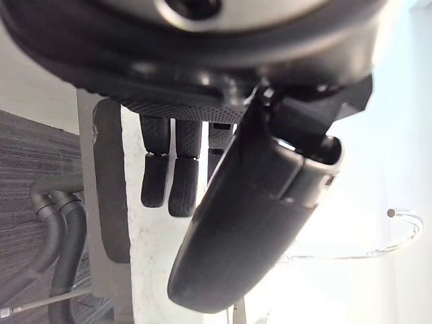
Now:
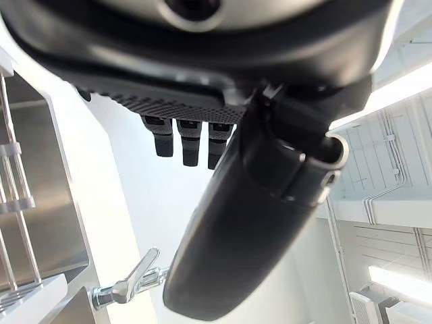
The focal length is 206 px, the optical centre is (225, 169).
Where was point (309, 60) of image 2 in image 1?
on the gripper
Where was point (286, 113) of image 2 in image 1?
on the gripper
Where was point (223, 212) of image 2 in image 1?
on the gripper
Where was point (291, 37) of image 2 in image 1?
on the gripper
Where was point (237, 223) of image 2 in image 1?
on the gripper
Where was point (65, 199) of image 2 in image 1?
hidden
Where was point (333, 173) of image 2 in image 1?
on the gripper
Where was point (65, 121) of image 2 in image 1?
hidden
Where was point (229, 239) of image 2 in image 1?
on the gripper
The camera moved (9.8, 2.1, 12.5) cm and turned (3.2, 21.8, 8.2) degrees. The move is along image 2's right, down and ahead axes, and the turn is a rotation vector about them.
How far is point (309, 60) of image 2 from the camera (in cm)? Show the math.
Same point in image 1: it moves with the camera, so can't triangulate
Estimated depth ≈ 5.1 cm
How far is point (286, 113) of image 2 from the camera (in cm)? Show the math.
Same point in image 1: it moves with the camera, so can't triangulate
Estimated depth ≈ 5.7 cm
